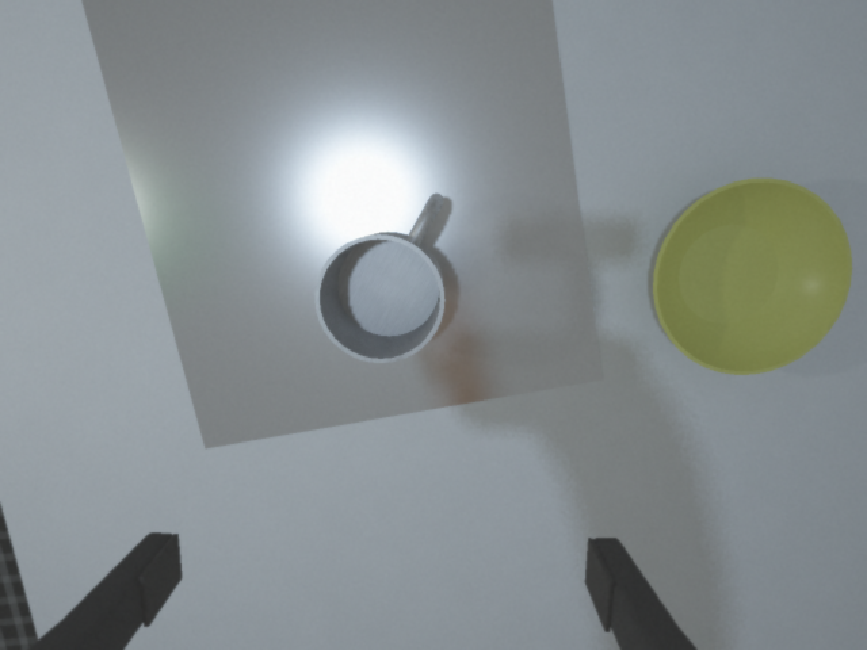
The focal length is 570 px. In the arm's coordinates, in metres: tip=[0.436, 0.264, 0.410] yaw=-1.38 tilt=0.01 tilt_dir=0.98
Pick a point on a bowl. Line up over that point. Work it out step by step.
Bowl: pixel (752, 276)
Going straight down, the gripper lands at: (421, 312)
Gap right in the image ≈ 0.254 m
Gap up in the image ≈ 0.030 m
Image right, in the arm's axes = (cos(yaw), sin(yaw)) = (cos(-1.38), sin(-1.38)) = (0.190, -0.982)
Image up, in the arm's axes = (-sin(yaw), cos(yaw)) = (0.982, 0.190)
Move = gap right × image right + gap up × image up = 0.254 × (0.190, -0.982) + 0.030 × (0.982, 0.190) = (0.078, -0.244) m
Target = tip + move = (0.436, 0.264) + (0.078, -0.244) = (0.514, 0.020) m
Length of the move = √(0.078² + (-0.244)²) = 0.256 m
Already lined up (within 0.02 m)? 0.256 ≥ 0.02, so no
